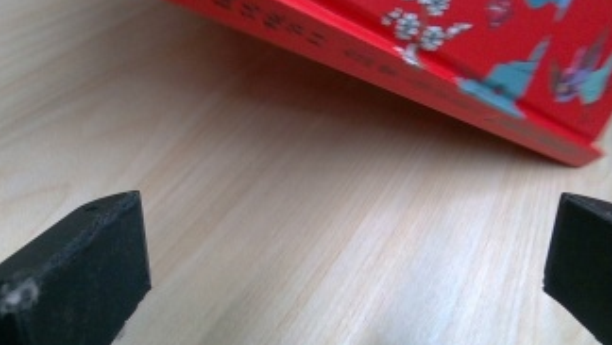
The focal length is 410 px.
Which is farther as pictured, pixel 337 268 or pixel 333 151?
pixel 333 151

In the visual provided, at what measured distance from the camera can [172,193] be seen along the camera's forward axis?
144mm

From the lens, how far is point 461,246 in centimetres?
15.2

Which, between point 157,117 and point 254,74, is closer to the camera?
point 157,117

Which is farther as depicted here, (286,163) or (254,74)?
(254,74)

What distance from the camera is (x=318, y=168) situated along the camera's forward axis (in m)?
0.163

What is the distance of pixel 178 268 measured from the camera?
0.420 ft

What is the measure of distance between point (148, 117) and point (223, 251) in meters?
0.066

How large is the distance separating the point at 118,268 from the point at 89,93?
0.121m

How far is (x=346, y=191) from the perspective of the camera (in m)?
0.158

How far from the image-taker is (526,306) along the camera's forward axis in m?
0.142

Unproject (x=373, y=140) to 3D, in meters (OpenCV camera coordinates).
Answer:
(0.029, -0.014, 0.178)

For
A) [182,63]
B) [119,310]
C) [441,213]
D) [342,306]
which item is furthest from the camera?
[182,63]

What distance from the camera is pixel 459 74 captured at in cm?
14.2

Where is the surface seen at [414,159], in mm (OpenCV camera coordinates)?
(47, -6, 176)

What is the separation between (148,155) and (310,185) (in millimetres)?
61

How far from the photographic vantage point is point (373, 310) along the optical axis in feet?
0.431

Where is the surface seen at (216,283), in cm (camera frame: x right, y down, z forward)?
(-2.8, 3.5, 12.7)

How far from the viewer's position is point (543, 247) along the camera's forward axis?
0.524ft

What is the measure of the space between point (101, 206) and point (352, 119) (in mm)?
128

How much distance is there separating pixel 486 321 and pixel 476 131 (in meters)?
0.094

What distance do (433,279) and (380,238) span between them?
0.075 ft

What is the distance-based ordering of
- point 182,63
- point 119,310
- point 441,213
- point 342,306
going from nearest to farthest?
point 119,310 → point 342,306 → point 441,213 → point 182,63
